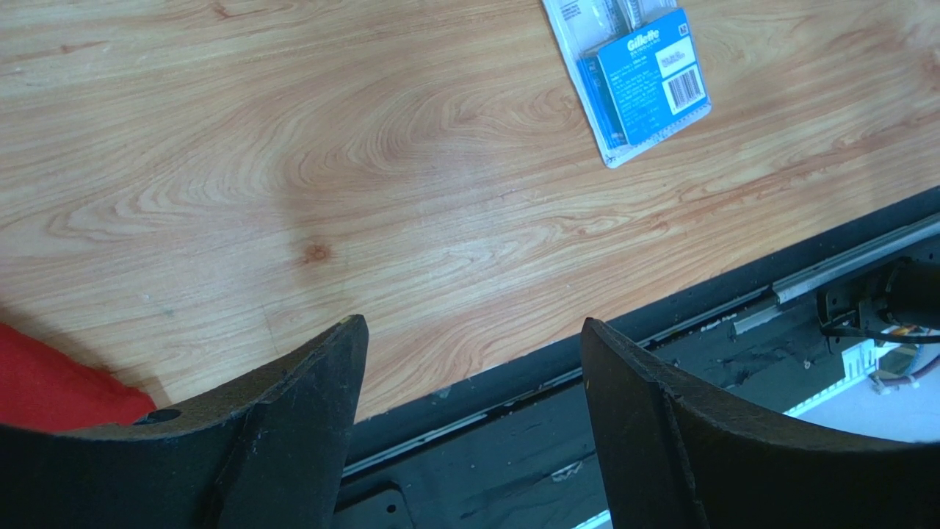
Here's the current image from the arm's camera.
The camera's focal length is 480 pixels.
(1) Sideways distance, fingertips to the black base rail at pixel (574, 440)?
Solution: Around 7.7 cm to the right.
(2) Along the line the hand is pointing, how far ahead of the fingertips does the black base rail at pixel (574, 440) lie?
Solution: Approximately 5.5 cm.
